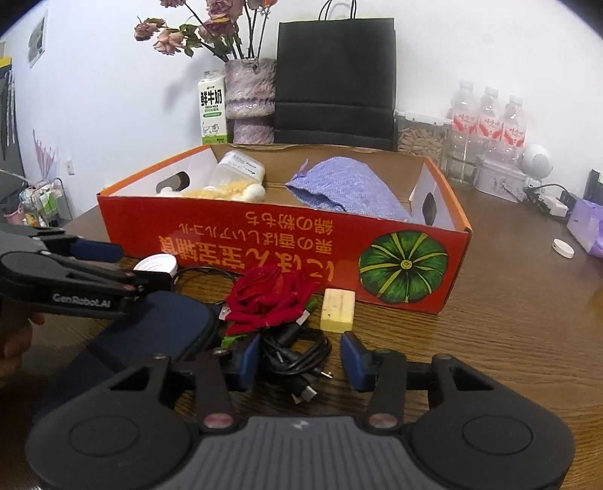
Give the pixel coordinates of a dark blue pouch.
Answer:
(150, 332)

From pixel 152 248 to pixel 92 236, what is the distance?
0.577 feet

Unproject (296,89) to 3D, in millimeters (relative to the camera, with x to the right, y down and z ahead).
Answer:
(-13, -397, 517)

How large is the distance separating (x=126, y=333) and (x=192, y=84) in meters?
0.861

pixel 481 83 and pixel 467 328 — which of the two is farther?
pixel 481 83

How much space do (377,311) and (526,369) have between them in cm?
12.9

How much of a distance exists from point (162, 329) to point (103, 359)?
4.3cm

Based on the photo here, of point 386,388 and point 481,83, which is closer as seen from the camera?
point 386,388

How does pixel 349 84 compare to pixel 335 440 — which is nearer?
pixel 335 440

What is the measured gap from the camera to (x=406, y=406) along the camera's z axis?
139 mm

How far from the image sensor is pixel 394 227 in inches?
6.49

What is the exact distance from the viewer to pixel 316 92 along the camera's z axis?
19.96 inches

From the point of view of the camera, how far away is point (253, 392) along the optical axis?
0.474ft

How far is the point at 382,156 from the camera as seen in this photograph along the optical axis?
1.153 ft

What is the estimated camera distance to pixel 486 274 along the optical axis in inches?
9.49

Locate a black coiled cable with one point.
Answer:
(293, 354)

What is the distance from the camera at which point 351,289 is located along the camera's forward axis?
0.204 meters

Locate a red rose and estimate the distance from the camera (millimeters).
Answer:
[273, 292], 174 millimeters

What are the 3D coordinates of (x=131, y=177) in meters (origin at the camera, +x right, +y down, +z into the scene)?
(-0.199, -0.110, 0.270)

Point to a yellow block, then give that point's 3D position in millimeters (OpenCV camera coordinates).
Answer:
[338, 309], at (24, 25, 188)

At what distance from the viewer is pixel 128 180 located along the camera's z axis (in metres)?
0.265
